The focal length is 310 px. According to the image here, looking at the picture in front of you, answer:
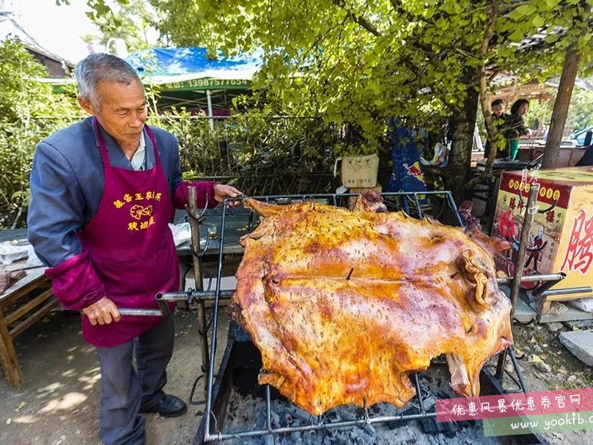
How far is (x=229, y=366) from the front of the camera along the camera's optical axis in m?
2.30

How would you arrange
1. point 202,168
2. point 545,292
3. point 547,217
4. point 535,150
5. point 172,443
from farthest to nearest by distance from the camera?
point 535,150, point 202,168, point 547,217, point 172,443, point 545,292

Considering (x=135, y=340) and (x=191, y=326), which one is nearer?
(x=135, y=340)

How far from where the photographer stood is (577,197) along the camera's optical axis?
3.14m

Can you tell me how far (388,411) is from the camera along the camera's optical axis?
232 cm

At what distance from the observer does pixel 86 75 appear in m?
1.78

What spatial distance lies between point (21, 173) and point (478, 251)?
24.0 ft

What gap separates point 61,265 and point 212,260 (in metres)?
3.11

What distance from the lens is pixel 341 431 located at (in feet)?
7.37

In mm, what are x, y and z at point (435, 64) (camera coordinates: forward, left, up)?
(4338, -1951, 2202)

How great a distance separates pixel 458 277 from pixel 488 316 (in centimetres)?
25

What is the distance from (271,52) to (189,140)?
110 inches

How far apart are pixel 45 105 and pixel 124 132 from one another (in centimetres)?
596

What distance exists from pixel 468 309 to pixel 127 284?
7.09 feet

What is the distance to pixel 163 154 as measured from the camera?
2.42 metres

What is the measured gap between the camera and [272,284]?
5.54 feet

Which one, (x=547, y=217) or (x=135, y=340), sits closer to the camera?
(x=135, y=340)

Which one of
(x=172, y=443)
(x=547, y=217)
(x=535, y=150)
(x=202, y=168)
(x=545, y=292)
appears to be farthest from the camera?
(x=535, y=150)

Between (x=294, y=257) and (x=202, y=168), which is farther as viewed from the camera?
(x=202, y=168)

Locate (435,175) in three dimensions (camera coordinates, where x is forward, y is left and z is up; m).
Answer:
(5.98, -2.69, 0.90)

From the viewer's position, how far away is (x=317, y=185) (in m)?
7.11

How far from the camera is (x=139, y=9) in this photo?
2674cm

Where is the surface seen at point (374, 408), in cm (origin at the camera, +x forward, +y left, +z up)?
(239, -60, -143)
